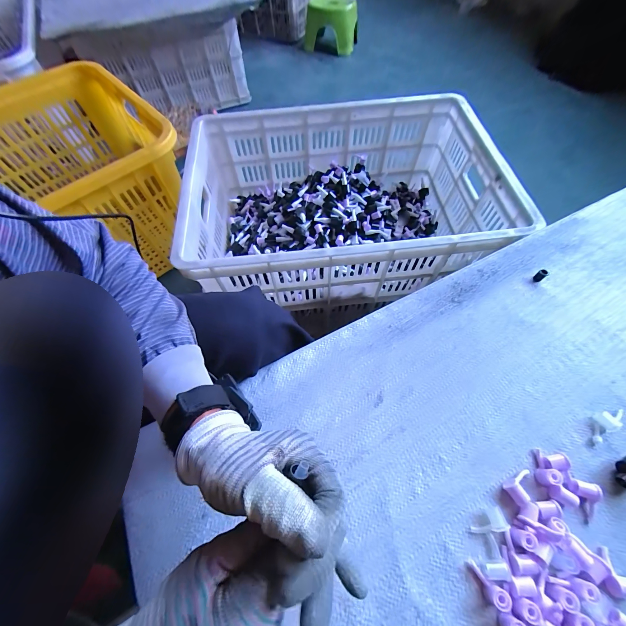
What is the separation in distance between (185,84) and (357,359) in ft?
5.163

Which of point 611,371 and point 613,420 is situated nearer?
point 613,420

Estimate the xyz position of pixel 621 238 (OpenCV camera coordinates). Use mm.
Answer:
(509, -124, 464)

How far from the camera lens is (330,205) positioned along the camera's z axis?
69.0 centimetres

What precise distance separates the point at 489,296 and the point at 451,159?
1.747 feet

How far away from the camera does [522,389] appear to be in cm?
36.0

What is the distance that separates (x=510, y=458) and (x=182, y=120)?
1317mm

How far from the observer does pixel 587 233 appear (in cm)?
47.0

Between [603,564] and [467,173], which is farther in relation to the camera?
[467,173]

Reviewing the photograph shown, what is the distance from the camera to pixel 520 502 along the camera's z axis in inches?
11.74

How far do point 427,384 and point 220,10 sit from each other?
1.578m

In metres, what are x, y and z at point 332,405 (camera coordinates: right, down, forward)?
(0.025, 0.117, 0.356)

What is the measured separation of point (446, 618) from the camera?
0.872 feet

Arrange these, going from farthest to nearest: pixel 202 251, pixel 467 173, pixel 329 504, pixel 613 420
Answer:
1. pixel 467 173
2. pixel 202 251
3. pixel 613 420
4. pixel 329 504

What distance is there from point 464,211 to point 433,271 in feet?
0.854

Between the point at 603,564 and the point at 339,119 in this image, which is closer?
the point at 603,564

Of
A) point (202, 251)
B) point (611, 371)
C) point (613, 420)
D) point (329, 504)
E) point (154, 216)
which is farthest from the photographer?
point (154, 216)

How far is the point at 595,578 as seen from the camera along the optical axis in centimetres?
26.7

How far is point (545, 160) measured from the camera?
5.023ft

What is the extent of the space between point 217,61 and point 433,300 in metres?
1.536

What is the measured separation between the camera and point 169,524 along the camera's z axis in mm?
305

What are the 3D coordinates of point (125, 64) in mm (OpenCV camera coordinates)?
(-817, -1082, 1222)

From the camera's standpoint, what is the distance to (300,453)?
0.196 metres
